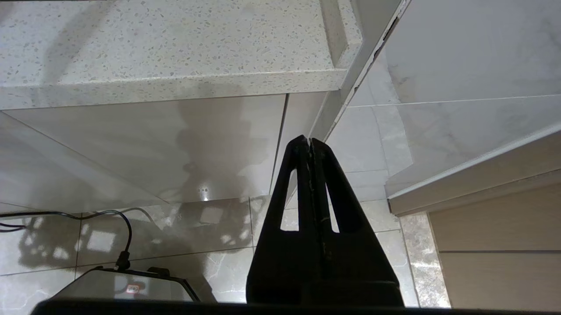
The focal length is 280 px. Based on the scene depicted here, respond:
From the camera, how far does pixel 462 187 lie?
0.771 m

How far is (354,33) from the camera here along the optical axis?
0.269 m

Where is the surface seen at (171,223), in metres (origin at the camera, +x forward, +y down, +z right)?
(1.111, 0.257, -0.437)

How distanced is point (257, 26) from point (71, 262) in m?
1.222

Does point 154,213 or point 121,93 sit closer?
point 121,93

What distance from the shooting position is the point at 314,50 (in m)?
0.297

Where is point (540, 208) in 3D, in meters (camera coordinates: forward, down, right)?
(0.726, 0.132, 0.674)

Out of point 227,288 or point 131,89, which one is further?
point 227,288

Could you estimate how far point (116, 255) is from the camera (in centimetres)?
108.6

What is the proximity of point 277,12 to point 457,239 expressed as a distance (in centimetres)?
106.2

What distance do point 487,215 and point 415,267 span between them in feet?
1.151

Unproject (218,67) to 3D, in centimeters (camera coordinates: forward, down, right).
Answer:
(28.1, -9.1, -6.4)

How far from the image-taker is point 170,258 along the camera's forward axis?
1081 mm

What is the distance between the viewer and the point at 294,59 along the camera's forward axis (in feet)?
0.957

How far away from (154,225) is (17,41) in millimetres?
945

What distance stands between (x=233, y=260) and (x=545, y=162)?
98.3 centimetres

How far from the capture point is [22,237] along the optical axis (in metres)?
1.071

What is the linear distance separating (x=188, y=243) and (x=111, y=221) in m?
0.323

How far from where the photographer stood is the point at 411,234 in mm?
1124

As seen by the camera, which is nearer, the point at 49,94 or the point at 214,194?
the point at 49,94

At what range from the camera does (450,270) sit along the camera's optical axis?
1077mm
